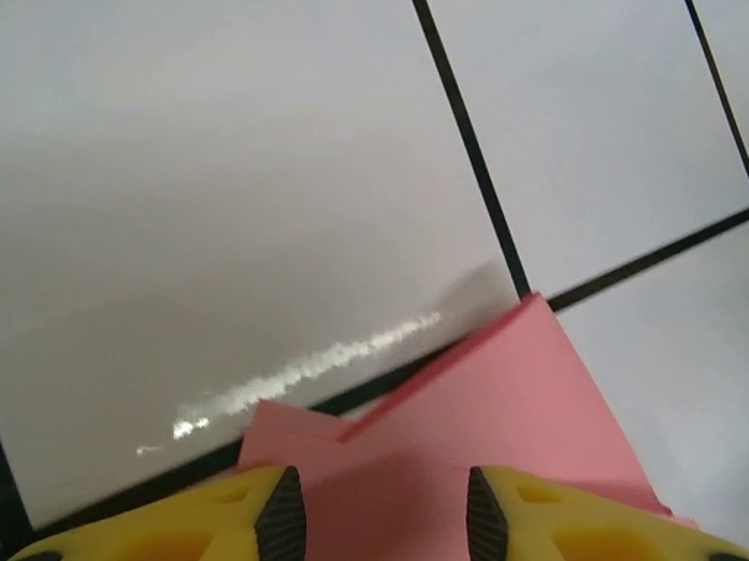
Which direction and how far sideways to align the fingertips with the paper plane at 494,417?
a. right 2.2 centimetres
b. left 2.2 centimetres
a
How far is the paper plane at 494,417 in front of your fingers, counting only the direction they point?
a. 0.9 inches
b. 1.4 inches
a
